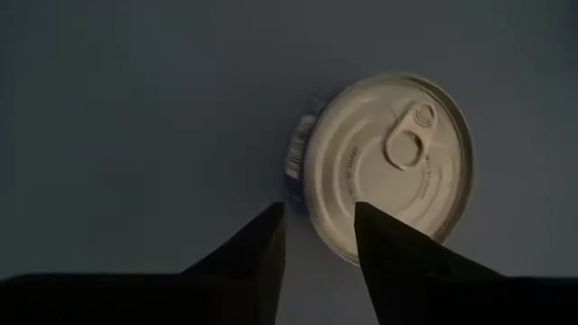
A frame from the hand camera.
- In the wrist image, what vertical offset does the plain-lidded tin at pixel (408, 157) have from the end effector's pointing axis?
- The plain-lidded tin at pixel (408, 157) is 16 mm up.
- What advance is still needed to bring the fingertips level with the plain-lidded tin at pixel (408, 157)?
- 17 mm in the pointing direction.
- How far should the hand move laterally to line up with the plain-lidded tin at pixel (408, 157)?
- About 37 mm to the right.
